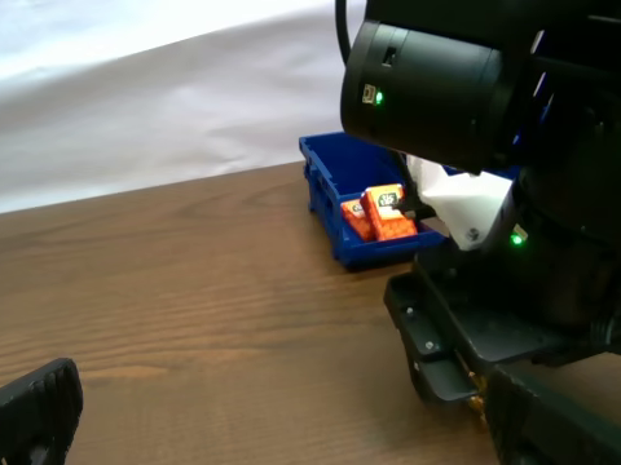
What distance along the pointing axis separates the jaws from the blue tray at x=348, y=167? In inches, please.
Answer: 16.3 inches.
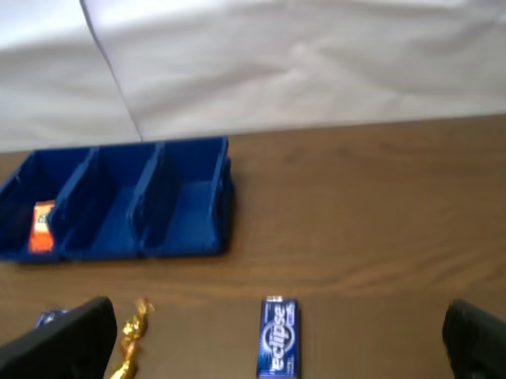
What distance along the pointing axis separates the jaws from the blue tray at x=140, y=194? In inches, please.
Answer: 11.5 inches.
